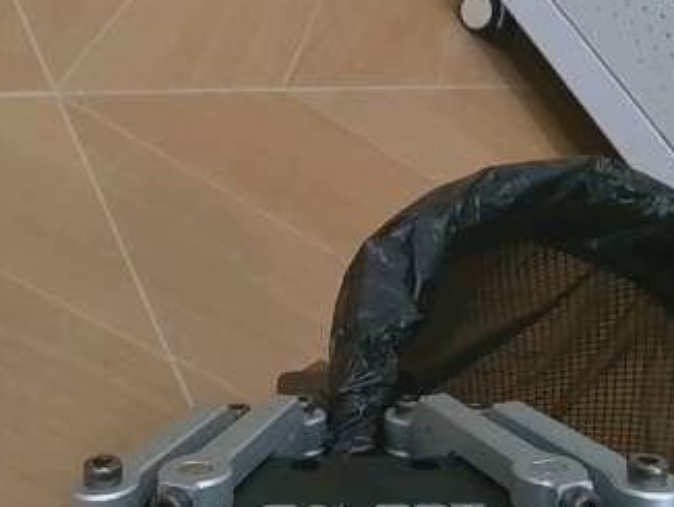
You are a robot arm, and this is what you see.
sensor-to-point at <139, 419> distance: 435 millimetres
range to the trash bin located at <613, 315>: 269 millimetres
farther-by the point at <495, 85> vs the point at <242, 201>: 298 millimetres
